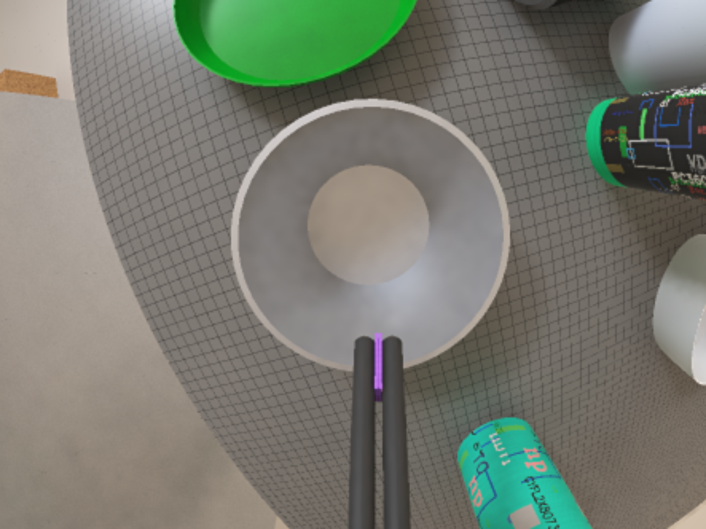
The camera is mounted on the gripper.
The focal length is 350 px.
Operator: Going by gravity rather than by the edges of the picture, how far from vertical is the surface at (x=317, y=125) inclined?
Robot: 15°
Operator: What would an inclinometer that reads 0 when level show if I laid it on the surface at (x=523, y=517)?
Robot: 90°
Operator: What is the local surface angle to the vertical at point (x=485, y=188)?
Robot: 13°
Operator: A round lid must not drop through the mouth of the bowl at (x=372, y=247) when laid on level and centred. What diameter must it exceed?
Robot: 11 cm
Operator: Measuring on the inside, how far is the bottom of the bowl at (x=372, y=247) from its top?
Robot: 5 cm
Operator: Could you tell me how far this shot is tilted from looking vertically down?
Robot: 15°
